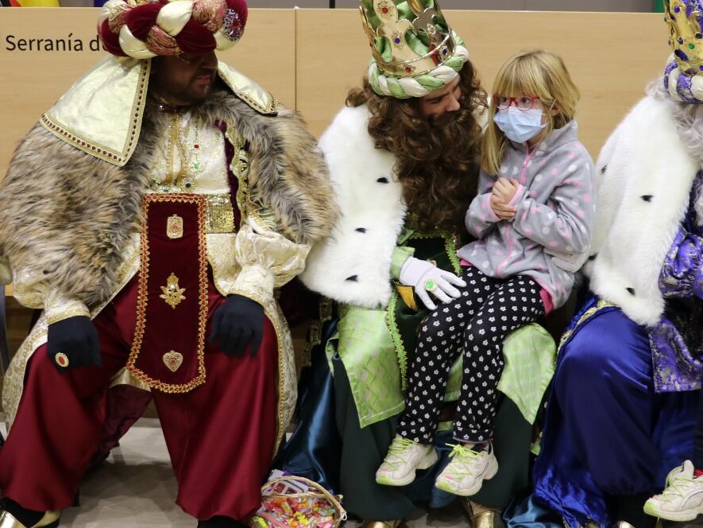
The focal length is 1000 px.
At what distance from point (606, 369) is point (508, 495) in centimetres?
44

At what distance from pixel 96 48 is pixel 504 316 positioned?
1901 mm

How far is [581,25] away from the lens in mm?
3435

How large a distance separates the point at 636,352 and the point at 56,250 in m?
1.49

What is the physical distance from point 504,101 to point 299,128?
1.84 feet

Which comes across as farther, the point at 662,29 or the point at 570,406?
the point at 662,29

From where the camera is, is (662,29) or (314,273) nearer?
(314,273)

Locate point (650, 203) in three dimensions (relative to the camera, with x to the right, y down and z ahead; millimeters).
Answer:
(768, -155, 2586)

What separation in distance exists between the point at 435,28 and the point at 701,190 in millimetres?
796

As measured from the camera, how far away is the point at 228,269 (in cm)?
263

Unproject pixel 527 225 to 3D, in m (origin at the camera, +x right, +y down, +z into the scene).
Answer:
(0.44, -0.10, 2.54)

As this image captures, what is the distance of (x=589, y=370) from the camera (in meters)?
2.49

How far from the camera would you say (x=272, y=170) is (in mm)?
2627

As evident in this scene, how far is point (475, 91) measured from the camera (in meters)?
2.74

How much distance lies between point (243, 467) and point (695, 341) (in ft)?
3.96

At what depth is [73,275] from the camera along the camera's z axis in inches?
98.6

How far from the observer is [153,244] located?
259 centimetres

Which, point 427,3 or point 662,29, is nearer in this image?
point 427,3

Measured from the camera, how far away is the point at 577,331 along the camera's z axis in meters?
2.60

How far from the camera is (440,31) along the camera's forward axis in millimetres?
2582

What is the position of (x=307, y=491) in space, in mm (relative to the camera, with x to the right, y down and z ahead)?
(-115, 597, 2632)
